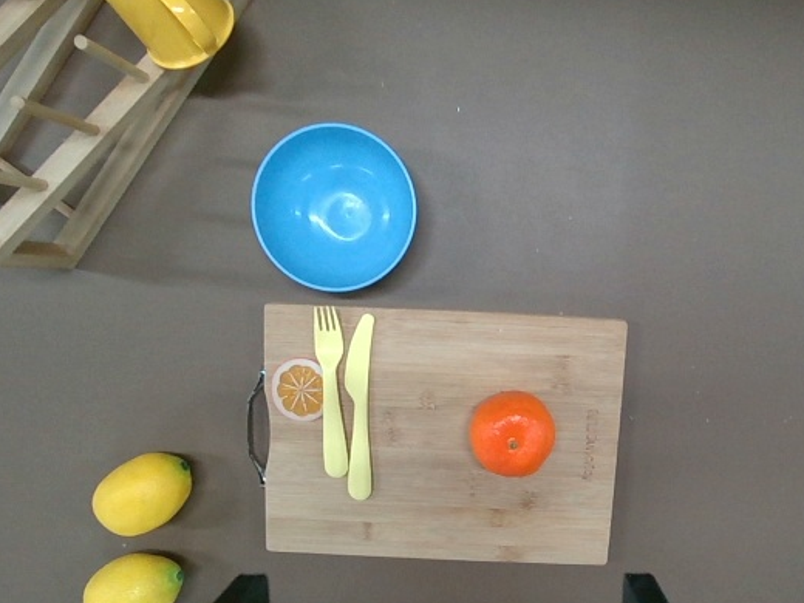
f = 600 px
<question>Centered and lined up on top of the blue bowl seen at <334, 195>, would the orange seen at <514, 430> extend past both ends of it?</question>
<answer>no</answer>
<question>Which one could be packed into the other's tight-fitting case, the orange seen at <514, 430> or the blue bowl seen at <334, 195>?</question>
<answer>the orange</answer>
